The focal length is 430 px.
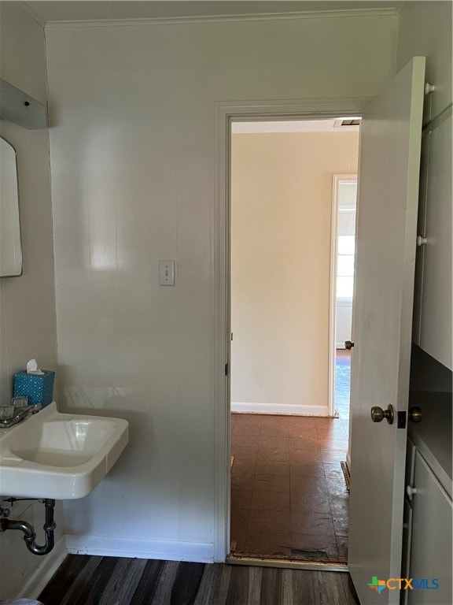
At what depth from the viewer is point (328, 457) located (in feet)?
9.96

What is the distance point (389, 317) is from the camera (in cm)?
142

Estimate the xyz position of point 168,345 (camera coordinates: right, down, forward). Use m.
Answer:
(-0.27, 0.20, 1.98)

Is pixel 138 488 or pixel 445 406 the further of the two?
pixel 138 488

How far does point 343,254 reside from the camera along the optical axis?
245 inches

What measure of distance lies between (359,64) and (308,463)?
2.39 meters

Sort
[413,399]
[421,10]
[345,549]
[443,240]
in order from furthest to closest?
[345,549]
[413,399]
[421,10]
[443,240]

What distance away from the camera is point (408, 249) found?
4.22ft

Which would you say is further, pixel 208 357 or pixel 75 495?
pixel 208 357

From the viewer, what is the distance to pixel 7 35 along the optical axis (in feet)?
5.35

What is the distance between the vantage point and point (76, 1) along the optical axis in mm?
1680

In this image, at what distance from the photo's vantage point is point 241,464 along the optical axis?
294 centimetres

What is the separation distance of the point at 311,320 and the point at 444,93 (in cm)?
259

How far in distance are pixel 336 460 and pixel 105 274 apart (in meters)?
2.06

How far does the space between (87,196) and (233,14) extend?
977 millimetres

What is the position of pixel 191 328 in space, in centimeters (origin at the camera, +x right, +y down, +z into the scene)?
(-16, 12, 195)

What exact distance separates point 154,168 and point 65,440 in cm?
120

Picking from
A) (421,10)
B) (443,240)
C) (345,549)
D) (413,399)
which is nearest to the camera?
(443,240)

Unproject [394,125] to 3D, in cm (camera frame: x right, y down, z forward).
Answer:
(55, -58, 140)

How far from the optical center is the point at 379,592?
1.50 meters

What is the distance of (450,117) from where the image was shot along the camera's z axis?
119 cm

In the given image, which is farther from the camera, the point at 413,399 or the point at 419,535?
the point at 413,399

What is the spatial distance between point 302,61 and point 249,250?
201 centimetres
